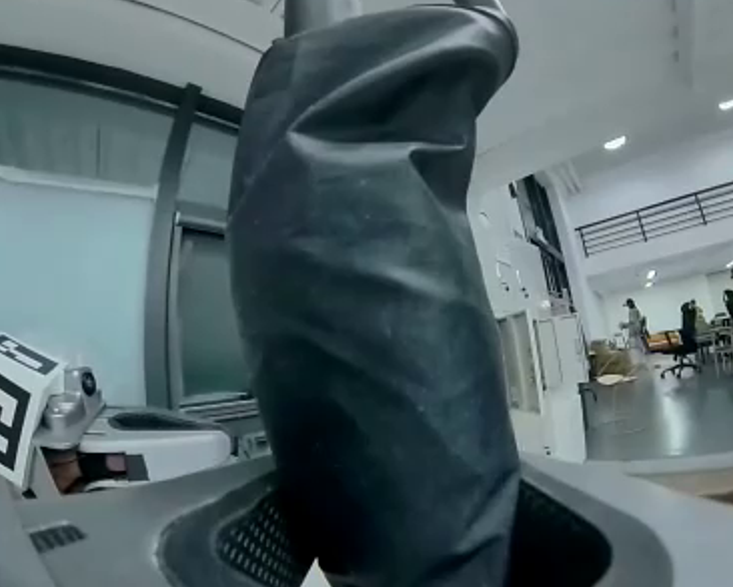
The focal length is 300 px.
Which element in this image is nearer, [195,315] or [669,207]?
[195,315]

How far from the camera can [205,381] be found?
1.273 metres

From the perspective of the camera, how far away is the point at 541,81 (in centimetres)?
160.2

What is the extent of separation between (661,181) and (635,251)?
5.504 feet

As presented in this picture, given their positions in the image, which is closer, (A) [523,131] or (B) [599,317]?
(A) [523,131]

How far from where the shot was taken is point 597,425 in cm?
235.5

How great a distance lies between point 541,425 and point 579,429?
0.718 metres

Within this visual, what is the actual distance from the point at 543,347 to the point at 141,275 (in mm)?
2084

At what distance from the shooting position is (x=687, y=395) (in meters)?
2.248

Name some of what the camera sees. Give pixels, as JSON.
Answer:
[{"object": "umbrella", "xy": [369, 315]}]

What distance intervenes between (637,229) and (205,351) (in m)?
7.685

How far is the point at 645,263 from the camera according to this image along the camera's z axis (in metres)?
4.854

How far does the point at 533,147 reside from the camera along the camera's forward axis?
6.931ft

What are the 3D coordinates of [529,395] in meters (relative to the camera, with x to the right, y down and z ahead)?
(0.637, 0.407, 1.045)

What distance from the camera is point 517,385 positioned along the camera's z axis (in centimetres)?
113.3

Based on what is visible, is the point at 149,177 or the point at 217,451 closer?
the point at 217,451

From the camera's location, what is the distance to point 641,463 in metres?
1.361

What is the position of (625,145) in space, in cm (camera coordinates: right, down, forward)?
(532.9, -323.4, 461.5)
